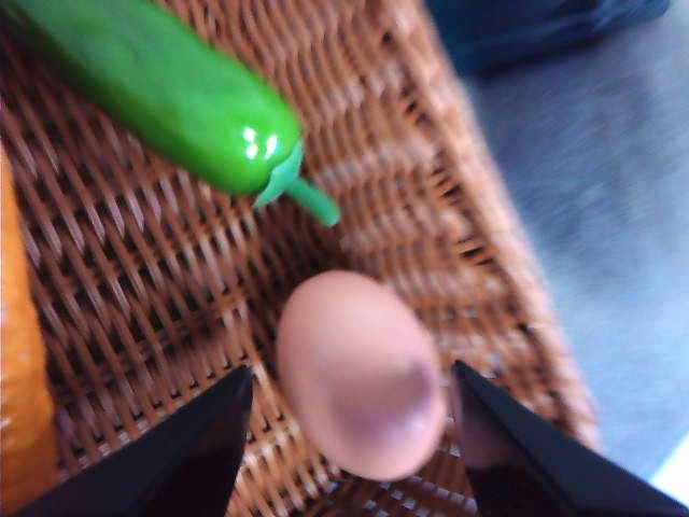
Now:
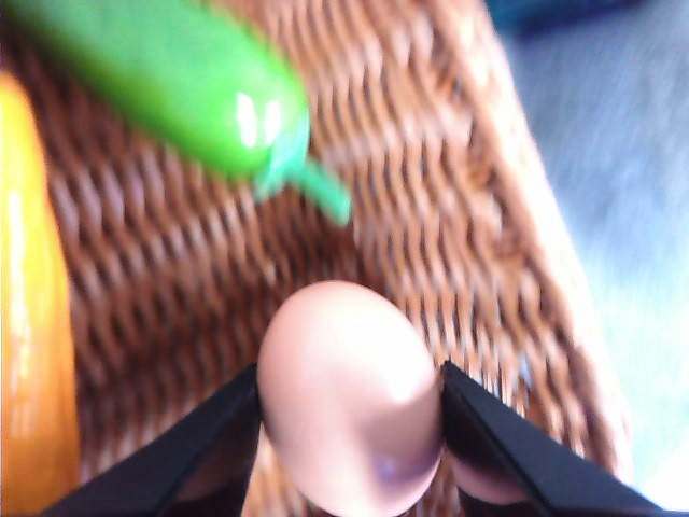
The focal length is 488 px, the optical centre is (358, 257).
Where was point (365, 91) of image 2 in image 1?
[348, 121]
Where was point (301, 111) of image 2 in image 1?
[296, 137]
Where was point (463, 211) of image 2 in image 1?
[434, 222]
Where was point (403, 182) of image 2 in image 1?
[382, 198]
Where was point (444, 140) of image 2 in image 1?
[416, 163]
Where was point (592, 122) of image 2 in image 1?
[554, 148]
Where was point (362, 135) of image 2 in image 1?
[346, 158]
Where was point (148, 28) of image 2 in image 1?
[168, 70]
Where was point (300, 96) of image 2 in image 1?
[294, 125]
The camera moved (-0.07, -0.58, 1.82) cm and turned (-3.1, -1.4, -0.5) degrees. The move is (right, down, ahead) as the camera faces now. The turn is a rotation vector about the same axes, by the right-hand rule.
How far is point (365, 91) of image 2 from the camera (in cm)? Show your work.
In image 1: (348, 121)
Lens distortion: small
With the camera's turn undone = (348, 121) rotated by (3.1, 1.4, 0.5) degrees = (361, 92)
Parallax in x = 361 - 365 = -4 px, too small to triangulate
Estimated depth ≈ 11.8 cm
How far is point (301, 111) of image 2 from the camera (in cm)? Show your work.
In image 1: (296, 137)
Lens distortion: small
With the camera's turn undone = (296, 137) rotated by (3.1, 1.4, 0.5) degrees = (308, 108)
Parallax in x = 308 - 301 = 7 px, too small to triangulate
Estimated depth ≈ 10.7 cm
